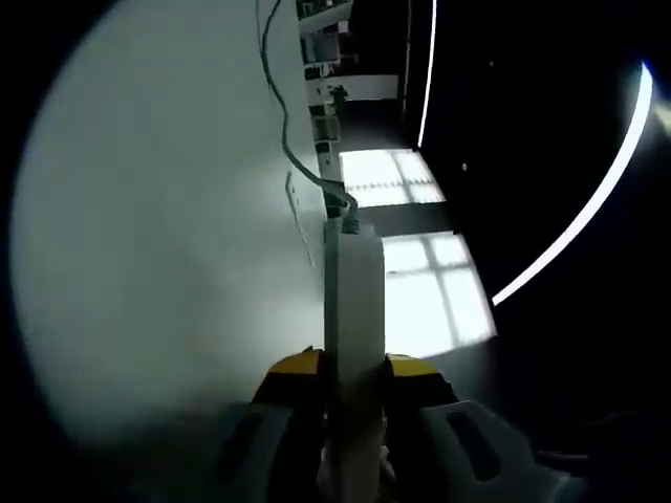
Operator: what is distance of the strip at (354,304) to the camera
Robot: 0.10 meters
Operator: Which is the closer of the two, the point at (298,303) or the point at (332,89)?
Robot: the point at (298,303)
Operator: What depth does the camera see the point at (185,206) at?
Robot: 0.10 meters
